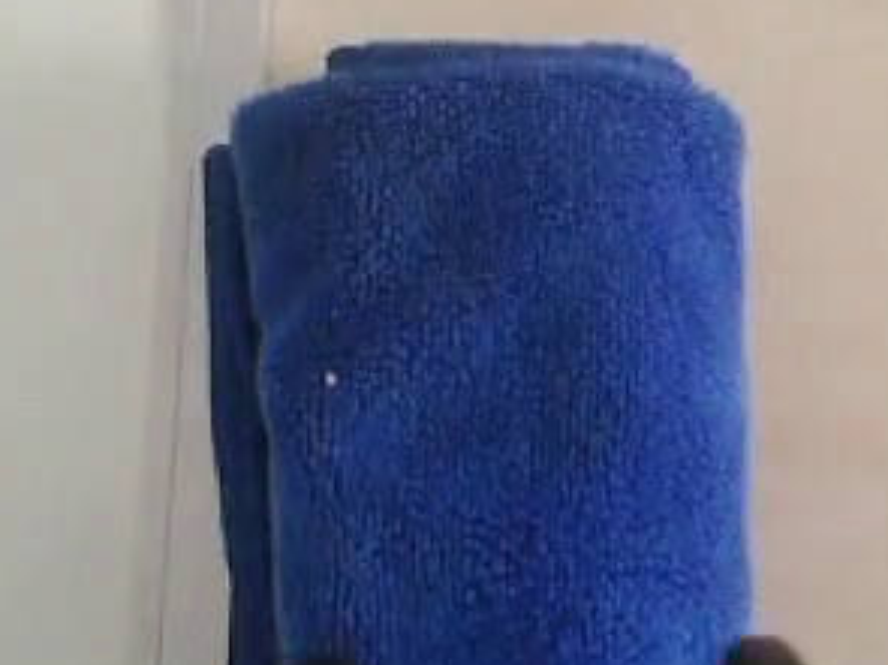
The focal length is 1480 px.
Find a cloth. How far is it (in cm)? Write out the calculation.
Location: (477, 245)
Endpoints: (235, 598), (747, 587)
Span in the image = sqrt((747 - 235)^2 + (598 - 587)^2) = 512 px
Actual span ≈ 6.8 cm
Distance = focal length * actual span / span in the image = 1480 * 6.8 / 512 = 19.7 cm
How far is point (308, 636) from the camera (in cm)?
17.8
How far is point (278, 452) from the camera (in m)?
0.186
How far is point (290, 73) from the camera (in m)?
0.232
